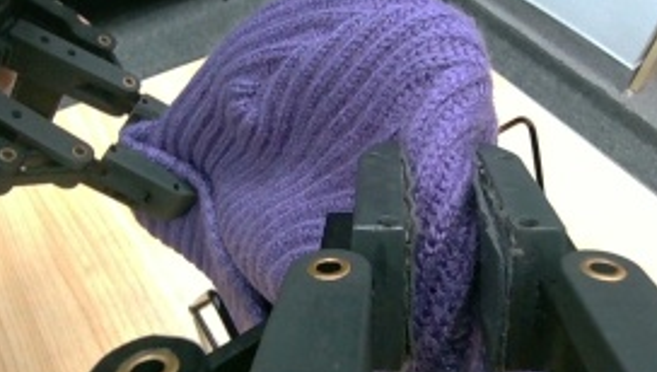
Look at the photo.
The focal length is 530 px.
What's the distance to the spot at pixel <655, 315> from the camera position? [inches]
Maybe 2.3 in.
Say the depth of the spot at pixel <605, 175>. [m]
The depth is 0.437 m.
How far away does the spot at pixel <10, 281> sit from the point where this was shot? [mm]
382 mm.
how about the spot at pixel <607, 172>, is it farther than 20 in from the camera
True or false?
false
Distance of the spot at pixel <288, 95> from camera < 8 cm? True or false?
false
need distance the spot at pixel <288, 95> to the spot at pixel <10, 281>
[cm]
About 31.7 cm, straight-line.
